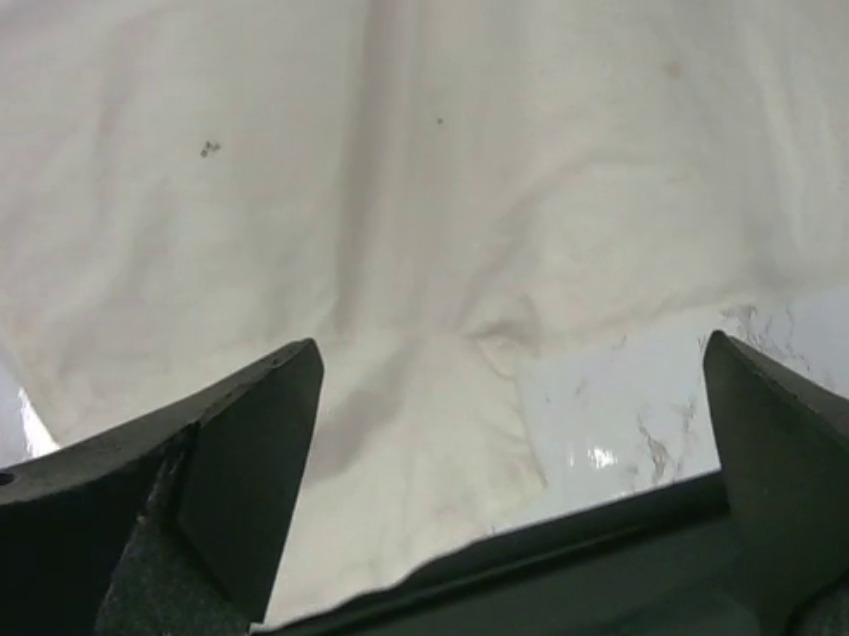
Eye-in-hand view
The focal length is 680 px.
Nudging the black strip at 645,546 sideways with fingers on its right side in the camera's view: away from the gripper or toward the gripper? Toward the gripper
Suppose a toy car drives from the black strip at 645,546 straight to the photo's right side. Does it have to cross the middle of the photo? No
